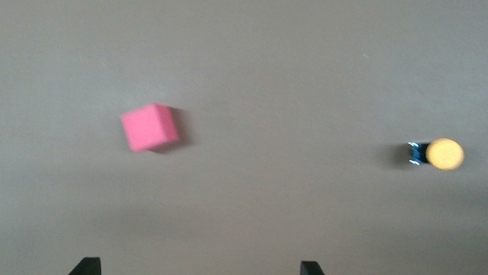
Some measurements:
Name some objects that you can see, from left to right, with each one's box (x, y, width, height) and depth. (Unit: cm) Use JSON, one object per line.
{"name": "pink cube", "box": [121, 104, 59, 48], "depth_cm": 51.6}
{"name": "small bottle with yellow cap", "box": [408, 138, 56, 32], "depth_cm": 41.9}

